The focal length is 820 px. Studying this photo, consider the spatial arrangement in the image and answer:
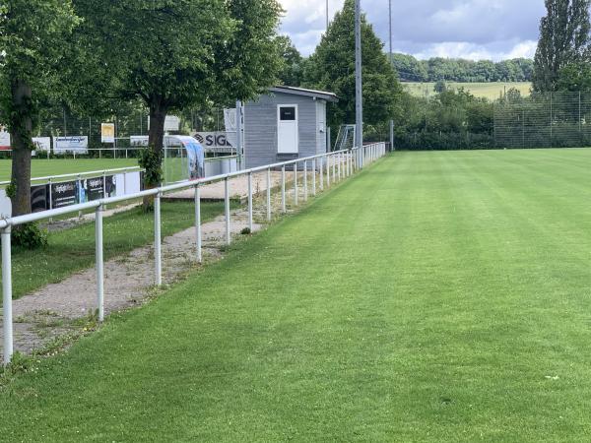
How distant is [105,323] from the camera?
741 cm

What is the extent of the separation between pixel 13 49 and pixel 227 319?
4.24 m

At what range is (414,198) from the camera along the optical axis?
800 inches

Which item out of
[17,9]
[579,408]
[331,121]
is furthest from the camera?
[331,121]

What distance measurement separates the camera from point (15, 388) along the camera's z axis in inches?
215

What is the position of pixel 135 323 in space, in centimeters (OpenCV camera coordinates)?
(-144, 92, 736)

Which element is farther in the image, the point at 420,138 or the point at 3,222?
the point at 420,138

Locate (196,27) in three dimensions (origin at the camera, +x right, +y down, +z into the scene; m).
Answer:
(-1.47, -2.88, 12.13)

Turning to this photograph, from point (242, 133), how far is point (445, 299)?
3219 centimetres

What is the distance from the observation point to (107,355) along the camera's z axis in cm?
627

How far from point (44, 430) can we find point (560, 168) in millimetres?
30053

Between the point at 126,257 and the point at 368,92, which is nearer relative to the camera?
the point at 126,257

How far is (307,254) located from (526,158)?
34867mm

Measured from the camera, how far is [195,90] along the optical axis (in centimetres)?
1862

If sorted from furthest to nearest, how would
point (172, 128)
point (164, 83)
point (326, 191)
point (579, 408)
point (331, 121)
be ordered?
point (172, 128) → point (331, 121) → point (326, 191) → point (164, 83) → point (579, 408)

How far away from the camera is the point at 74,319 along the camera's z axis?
769cm

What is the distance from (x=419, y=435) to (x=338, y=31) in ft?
177

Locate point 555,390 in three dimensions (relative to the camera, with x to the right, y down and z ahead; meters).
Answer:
(1.64, 1.07, 5.19)

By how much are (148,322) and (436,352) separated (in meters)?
2.72

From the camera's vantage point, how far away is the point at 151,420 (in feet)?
15.8

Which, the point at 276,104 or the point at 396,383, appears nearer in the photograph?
the point at 396,383

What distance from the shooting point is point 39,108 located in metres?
13.0

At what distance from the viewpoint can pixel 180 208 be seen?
20.3 metres
